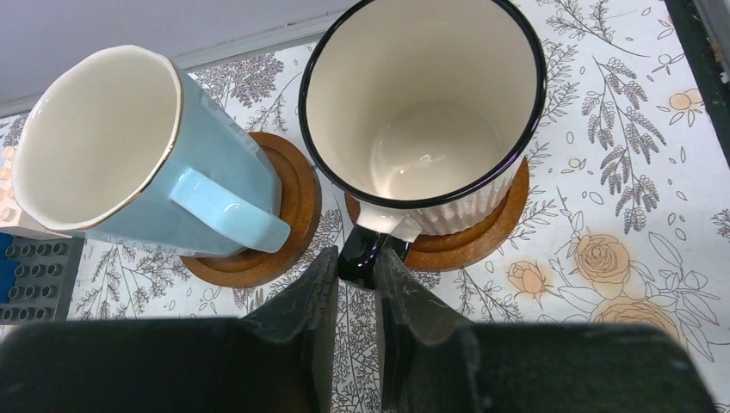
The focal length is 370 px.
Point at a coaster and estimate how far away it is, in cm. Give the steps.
Position in the image: (442, 253)
Edges: (420, 269), (528, 192)
Apparent size = √((528 − 420)² + (269 − 192)²) = 133 px
Actual size ≈ 7.5 cm
Depth = focal length × actual size / apparent size = 370 × 7.5 / 133 = 20.9 cm
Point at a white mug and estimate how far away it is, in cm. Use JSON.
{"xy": [422, 94], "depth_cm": 19.5}
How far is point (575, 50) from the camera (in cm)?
23.5
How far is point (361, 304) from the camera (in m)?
0.22
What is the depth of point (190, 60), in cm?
35.3
